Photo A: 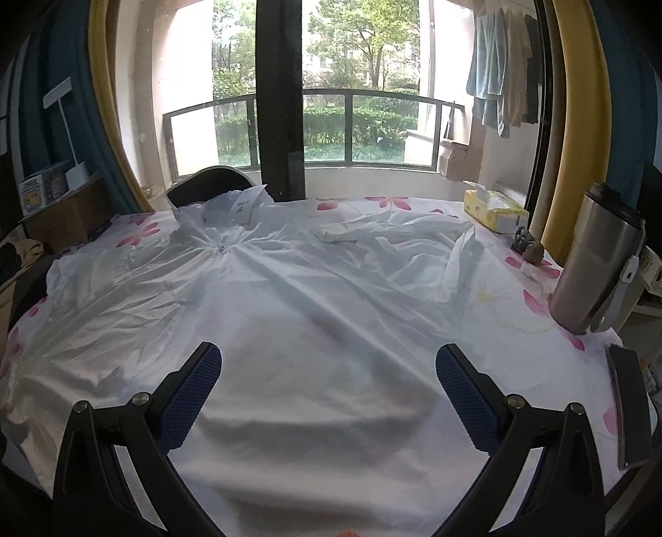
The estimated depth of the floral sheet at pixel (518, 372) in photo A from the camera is seventeen centimetres.
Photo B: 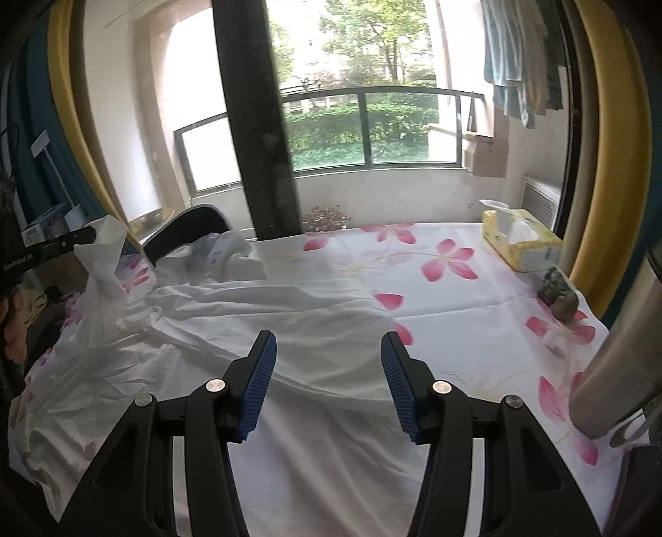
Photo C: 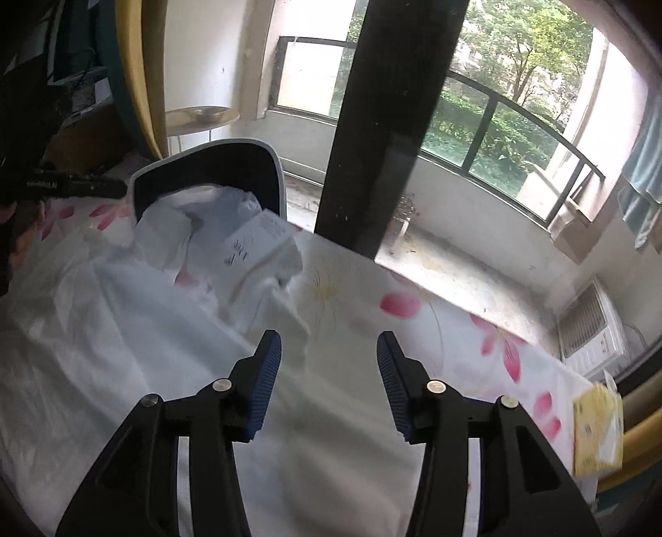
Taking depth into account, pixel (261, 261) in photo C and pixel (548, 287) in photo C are two hundred eighteen centimetres apart.
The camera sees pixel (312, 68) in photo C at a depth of one hundred thirty-seven centimetres.
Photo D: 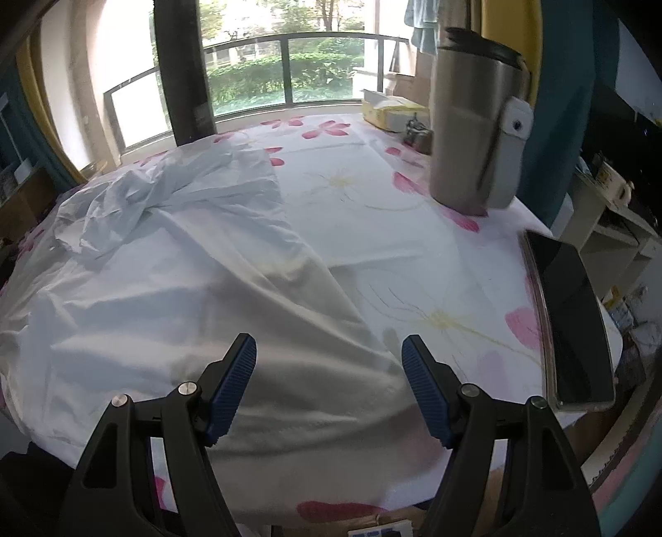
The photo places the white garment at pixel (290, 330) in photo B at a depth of twenty-seven centimetres.
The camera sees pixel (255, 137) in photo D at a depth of forty-one centimetres.
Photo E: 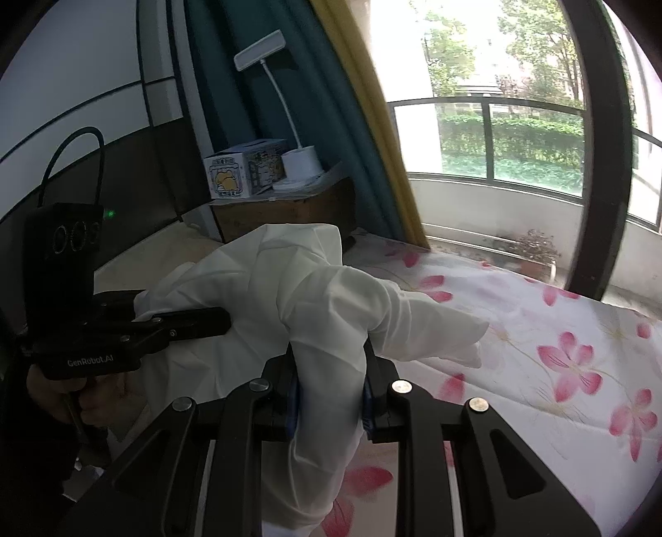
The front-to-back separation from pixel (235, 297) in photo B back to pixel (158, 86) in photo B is ninety centimetres.
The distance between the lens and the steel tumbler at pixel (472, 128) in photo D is fifteen centimetres.
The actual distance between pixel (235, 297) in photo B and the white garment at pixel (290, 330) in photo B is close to eleven centimetres.
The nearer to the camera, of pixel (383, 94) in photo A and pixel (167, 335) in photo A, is pixel (167, 335) in photo A.
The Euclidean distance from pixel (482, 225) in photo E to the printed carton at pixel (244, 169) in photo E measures one hundred sixty-seven centimetres.
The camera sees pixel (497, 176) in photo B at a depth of one hundred fifty-seven centimetres.
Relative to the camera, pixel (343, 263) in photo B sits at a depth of thirty-eight centimetres.
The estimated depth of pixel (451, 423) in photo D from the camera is six centimetres.
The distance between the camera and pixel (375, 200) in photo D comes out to twenty-three centimetres.
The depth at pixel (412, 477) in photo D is eight centimetres.
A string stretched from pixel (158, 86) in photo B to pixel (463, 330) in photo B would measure two hundred thirty-four centimetres.
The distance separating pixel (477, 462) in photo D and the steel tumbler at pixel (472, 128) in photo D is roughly twenty-one centimetres.
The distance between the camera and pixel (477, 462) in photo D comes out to four centimetres.
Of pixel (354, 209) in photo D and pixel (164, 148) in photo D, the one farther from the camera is pixel (164, 148) in photo D.
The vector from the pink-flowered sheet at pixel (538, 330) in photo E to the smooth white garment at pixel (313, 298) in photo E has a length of thirty-one centimetres.
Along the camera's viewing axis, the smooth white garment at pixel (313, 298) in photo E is nine centimetres out.
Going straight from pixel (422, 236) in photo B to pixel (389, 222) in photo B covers one hundred fifty-nine centimetres.
